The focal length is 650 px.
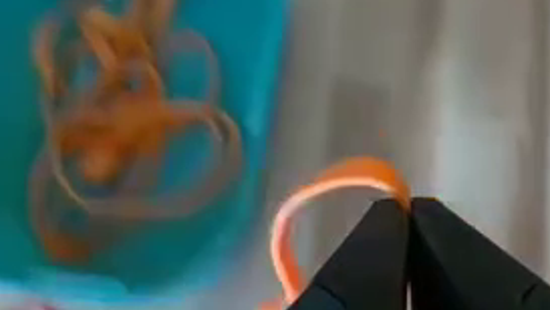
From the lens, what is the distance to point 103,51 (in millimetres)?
272

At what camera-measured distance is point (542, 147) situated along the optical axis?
243 mm

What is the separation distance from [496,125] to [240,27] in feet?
0.369

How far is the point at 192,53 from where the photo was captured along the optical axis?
275 mm

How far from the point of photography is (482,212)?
241 millimetres

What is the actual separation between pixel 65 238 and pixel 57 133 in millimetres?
39

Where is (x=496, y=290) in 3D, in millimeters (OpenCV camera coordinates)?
(25, 15, 71)

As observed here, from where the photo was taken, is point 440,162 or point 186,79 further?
point 186,79

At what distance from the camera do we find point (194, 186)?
0.850 ft

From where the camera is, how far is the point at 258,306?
9.71 inches

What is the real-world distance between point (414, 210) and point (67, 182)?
7.08 inches

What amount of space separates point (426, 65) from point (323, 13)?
0.162 ft

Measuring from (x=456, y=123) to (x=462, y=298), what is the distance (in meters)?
0.191

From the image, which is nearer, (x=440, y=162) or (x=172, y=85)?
(x=440, y=162)

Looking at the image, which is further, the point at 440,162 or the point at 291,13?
the point at 291,13

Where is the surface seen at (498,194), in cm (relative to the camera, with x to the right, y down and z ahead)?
(8.5, 1.5, 24.2)

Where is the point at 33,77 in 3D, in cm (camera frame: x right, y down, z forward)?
(-9.1, -3.0, 25.9)

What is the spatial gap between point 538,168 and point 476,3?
0.074m

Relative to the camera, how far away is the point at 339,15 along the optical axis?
0.893 feet

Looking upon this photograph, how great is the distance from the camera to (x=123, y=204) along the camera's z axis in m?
0.255

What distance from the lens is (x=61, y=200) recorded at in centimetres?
25.7
